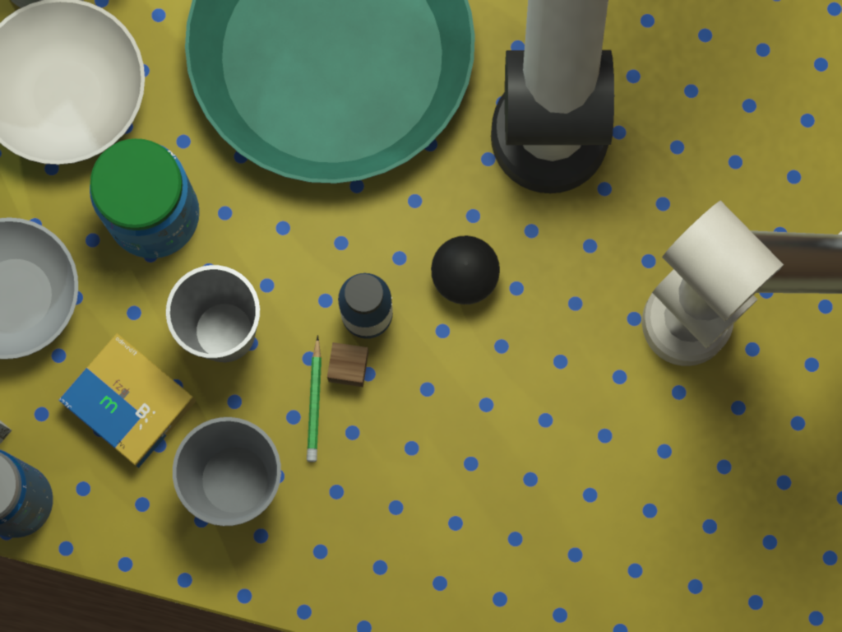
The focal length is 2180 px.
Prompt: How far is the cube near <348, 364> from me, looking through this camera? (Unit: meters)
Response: 1.78 m

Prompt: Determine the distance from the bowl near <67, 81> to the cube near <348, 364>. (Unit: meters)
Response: 0.34 m

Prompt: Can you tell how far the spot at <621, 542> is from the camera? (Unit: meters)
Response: 1.78 m

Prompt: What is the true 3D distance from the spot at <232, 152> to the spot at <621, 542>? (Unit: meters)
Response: 0.46 m

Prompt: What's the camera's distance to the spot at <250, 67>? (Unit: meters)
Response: 1.84 m

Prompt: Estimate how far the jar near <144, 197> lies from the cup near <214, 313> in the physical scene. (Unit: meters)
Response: 0.14 m

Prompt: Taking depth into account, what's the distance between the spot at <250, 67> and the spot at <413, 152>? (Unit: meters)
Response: 0.17 m

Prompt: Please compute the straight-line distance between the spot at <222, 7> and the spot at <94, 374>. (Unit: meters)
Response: 0.33 m

